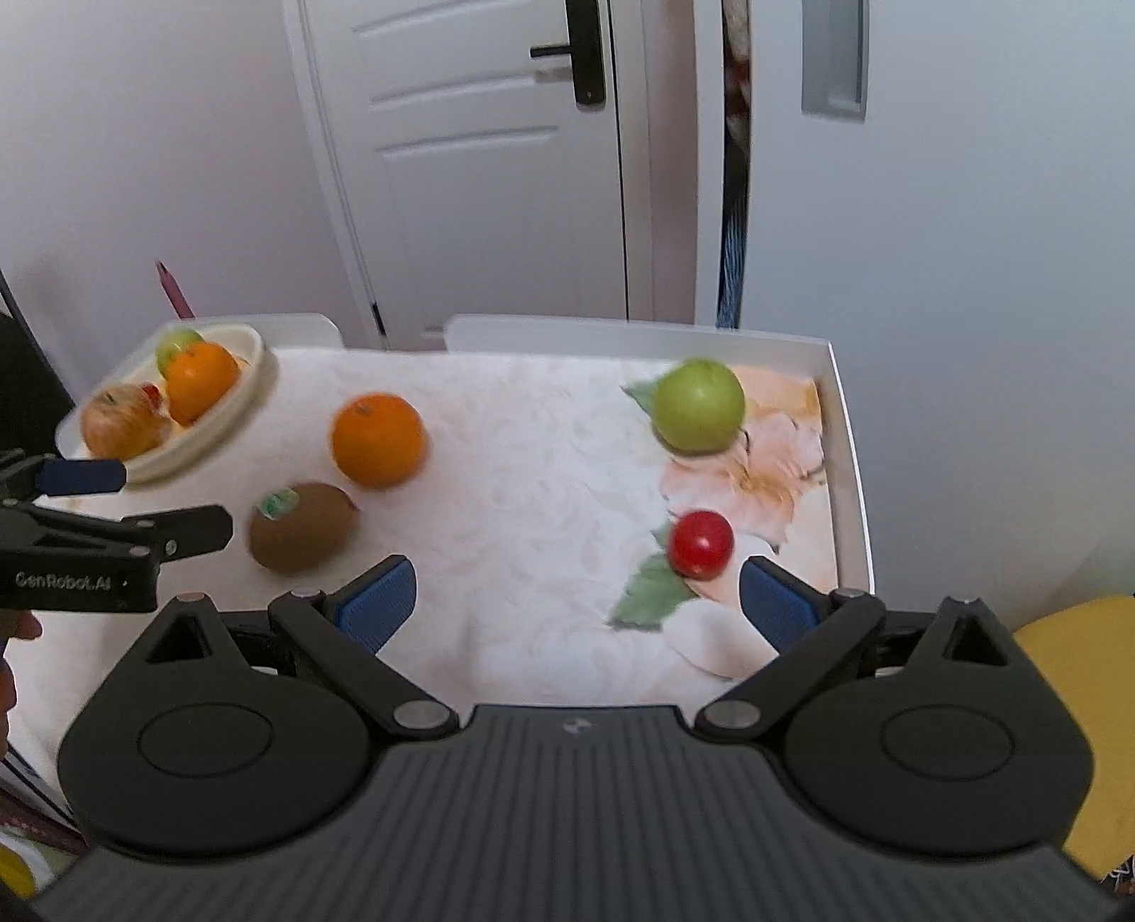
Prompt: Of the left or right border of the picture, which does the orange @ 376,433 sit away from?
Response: right

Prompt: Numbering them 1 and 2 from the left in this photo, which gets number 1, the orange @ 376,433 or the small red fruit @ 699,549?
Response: the orange

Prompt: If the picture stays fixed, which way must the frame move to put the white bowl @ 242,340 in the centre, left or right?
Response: left

